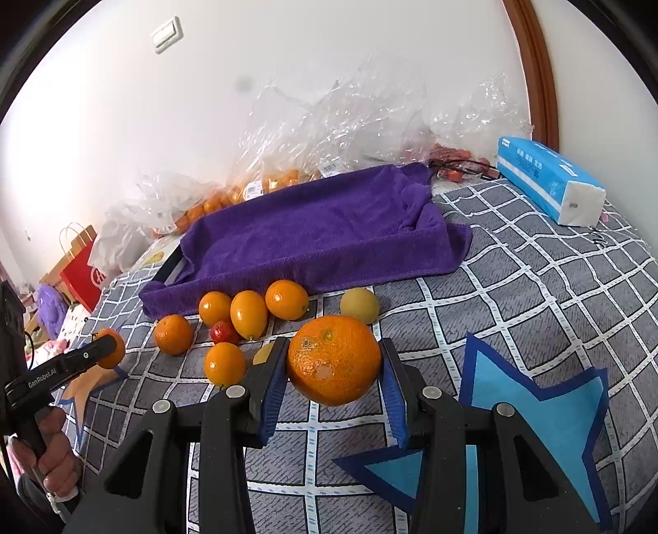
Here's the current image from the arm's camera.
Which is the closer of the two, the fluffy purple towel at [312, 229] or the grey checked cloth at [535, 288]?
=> The grey checked cloth is nearer.
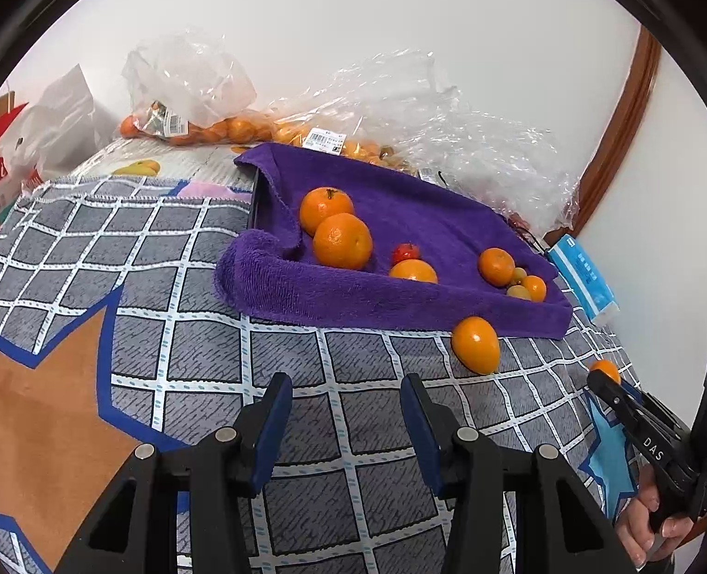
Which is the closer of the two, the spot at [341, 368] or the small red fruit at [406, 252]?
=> The spot at [341, 368] is nearer.
